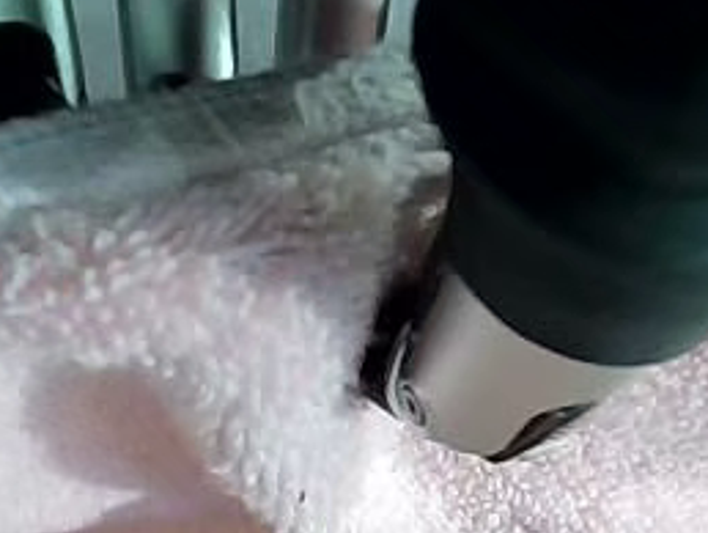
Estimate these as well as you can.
is the surface at <489, 386> further away than 4 cm from cam -> yes
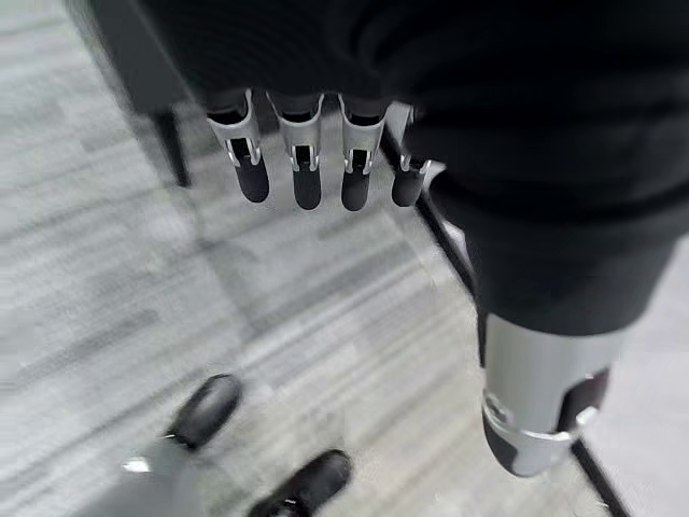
is the surface at <395, 341> further away than 110 cm from cam -> no
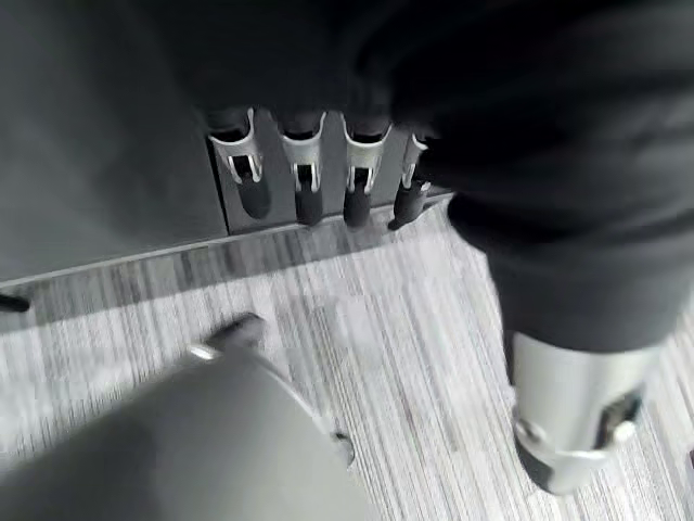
is the surface at <357, 87> further away than 20 cm from cam -> no
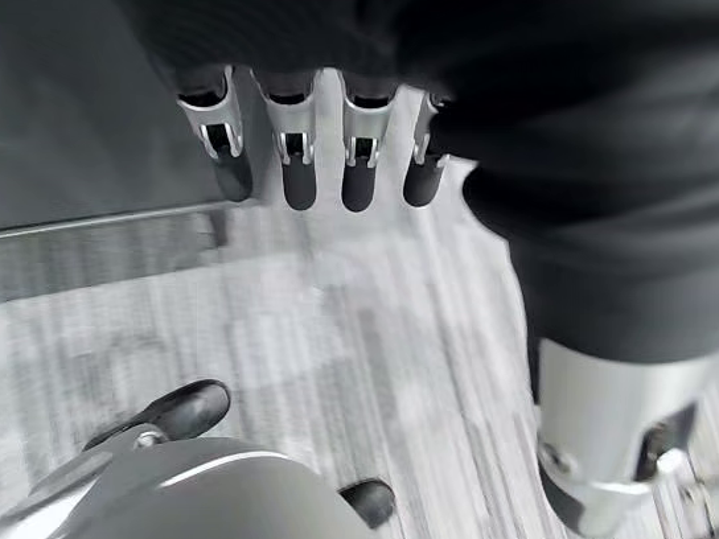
is the surface at <304, 431> further away than 100 cm from cam -> no
